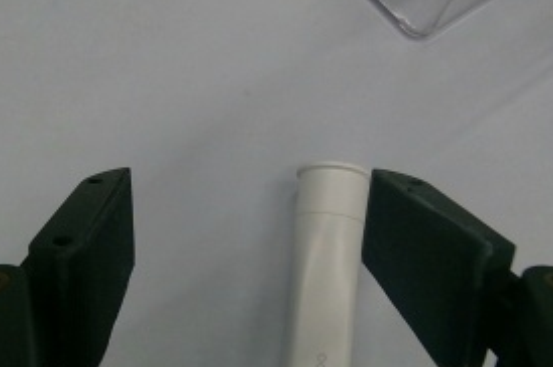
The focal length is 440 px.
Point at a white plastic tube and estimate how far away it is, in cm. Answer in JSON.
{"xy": [334, 182], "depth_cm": 14.6}
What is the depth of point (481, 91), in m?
0.18
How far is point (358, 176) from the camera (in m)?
0.15
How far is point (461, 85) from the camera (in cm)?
18.1
